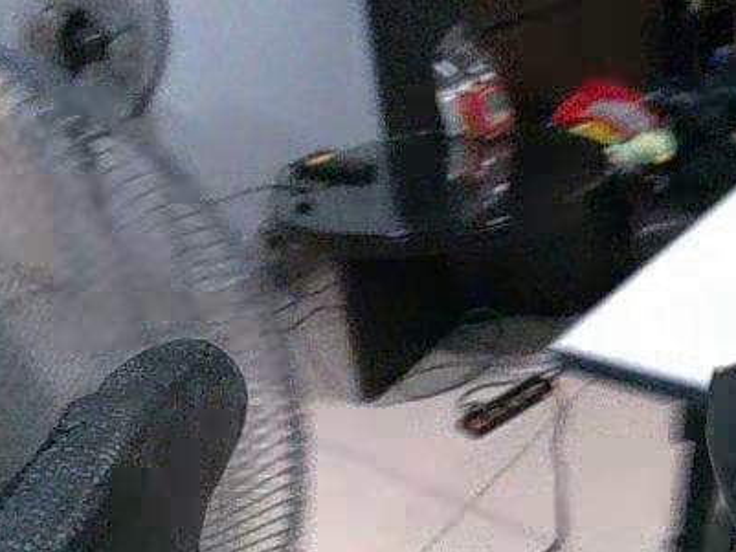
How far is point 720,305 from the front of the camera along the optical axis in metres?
0.45

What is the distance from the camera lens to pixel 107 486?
0.07 meters

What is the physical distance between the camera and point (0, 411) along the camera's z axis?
36.3 centimetres

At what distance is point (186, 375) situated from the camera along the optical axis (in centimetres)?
8.2

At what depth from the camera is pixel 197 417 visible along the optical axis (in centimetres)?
7.9

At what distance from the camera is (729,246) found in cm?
51.6

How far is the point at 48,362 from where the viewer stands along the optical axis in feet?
1.19

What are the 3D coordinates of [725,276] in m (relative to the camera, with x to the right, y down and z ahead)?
(0.236, 0.000, 0.480)

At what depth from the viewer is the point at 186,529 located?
0.247ft

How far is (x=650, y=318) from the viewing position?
44.8 cm
